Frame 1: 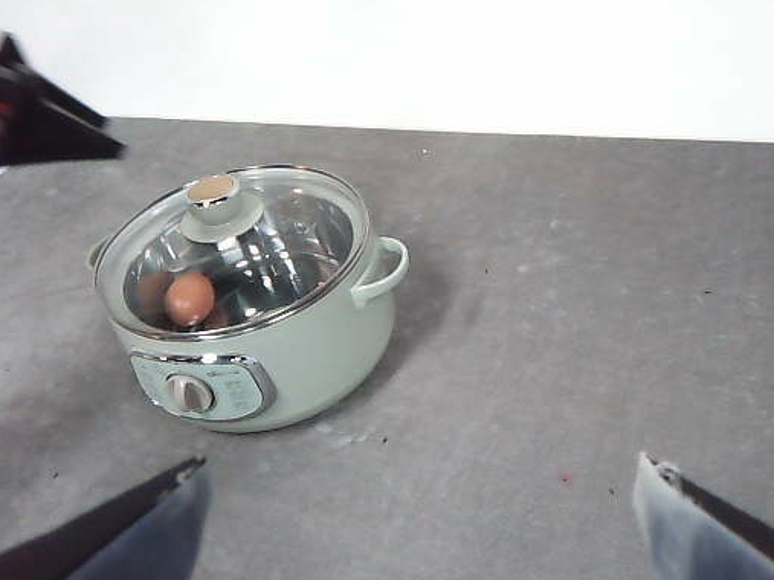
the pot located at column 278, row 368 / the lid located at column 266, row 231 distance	0.18 m
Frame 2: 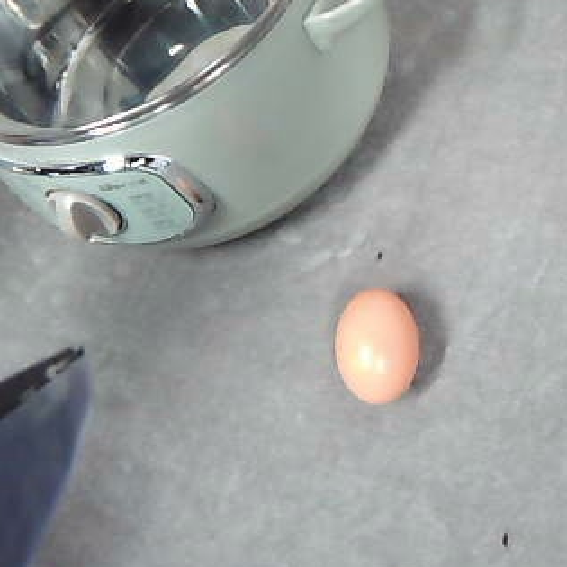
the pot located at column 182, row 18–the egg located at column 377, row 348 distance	0.27 m
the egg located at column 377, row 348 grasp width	0.04 m
